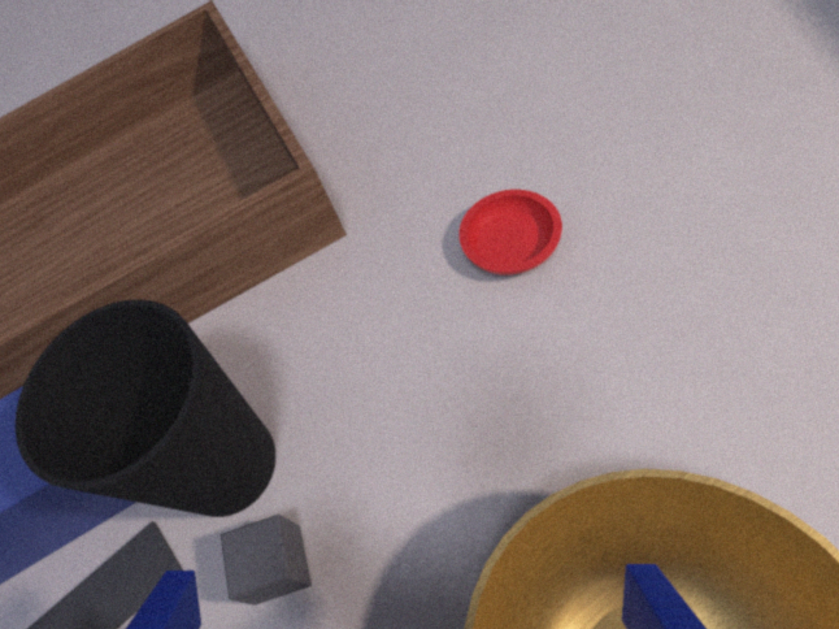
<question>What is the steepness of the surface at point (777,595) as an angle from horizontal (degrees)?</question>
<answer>52</answer>
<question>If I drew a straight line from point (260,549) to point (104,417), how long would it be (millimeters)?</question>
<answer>98</answer>
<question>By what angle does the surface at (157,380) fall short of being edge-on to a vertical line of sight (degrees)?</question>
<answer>7</answer>
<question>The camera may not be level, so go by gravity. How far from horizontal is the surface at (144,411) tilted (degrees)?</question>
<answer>83</answer>
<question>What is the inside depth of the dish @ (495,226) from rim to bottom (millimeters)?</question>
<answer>9</answer>
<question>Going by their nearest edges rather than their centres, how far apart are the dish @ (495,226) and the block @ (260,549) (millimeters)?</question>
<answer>170</answer>
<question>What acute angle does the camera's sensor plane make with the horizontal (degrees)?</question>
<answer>32</answer>
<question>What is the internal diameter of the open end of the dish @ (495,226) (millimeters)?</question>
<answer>48</answer>
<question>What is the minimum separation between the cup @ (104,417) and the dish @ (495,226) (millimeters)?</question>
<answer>146</answer>
